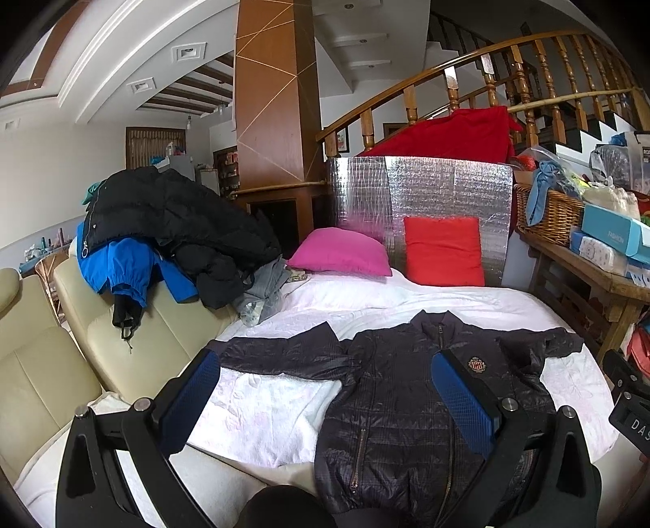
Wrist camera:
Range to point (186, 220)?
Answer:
64 centimetres, roughly.
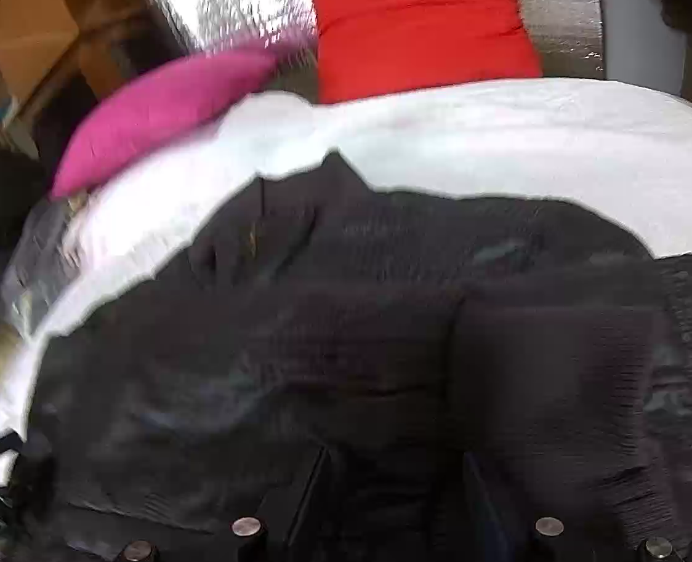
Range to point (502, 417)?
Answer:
10 centimetres, roughly.
